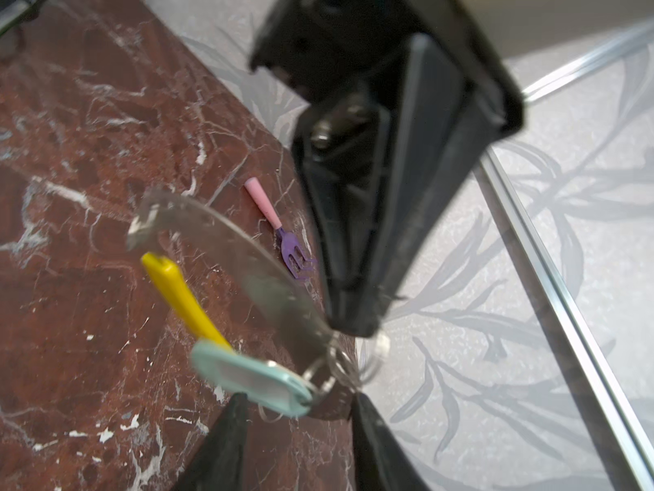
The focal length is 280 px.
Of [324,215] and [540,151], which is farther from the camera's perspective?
[540,151]

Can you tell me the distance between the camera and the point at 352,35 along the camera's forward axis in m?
0.081

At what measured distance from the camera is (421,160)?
0.083m

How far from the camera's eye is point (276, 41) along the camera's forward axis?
93 mm

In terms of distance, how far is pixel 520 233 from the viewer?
58.2 cm

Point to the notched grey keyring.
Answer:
[219,229]

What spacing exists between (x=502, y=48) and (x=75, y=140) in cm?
39.2

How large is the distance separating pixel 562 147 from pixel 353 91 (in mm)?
743

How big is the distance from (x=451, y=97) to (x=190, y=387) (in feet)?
1.156

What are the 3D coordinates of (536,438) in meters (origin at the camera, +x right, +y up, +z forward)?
(0.331, -0.289, 0.480)

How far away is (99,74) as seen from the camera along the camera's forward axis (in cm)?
33.4

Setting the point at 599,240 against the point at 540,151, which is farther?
the point at 540,151

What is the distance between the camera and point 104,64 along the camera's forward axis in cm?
34.4

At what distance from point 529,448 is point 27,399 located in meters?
0.657

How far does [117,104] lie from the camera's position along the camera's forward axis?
0.341 metres

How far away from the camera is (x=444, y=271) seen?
26.39 inches

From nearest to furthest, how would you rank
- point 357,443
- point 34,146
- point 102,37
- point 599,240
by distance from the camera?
point 357,443, point 34,146, point 102,37, point 599,240

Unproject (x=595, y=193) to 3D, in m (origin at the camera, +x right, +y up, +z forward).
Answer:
(0.495, 0.090, 0.578)
